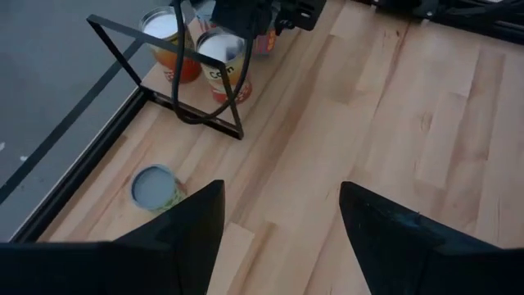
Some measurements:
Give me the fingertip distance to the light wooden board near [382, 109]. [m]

0.421

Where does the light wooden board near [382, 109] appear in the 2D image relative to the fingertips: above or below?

above

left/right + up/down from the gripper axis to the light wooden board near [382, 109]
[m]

right 0.199 and down 0.037

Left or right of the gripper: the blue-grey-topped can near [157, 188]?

left

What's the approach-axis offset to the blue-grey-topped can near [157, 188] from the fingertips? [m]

0.235

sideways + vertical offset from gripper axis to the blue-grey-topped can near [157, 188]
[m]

left 0.160 and down 0.122

